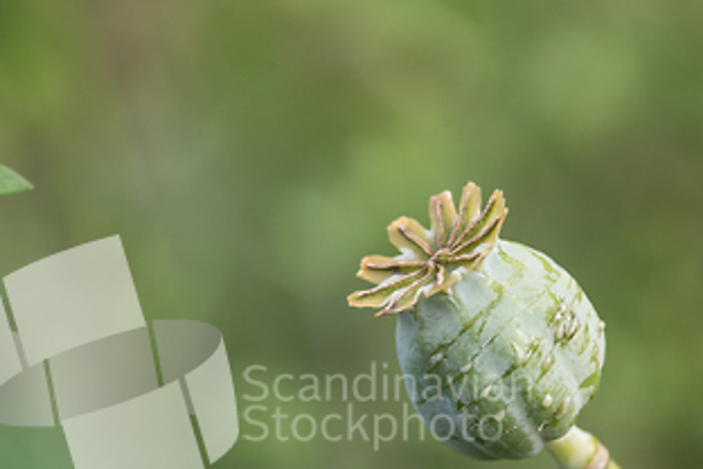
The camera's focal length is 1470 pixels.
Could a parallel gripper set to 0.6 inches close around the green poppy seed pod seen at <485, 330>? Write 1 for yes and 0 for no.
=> 0
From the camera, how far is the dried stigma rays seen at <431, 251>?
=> About 10 inches
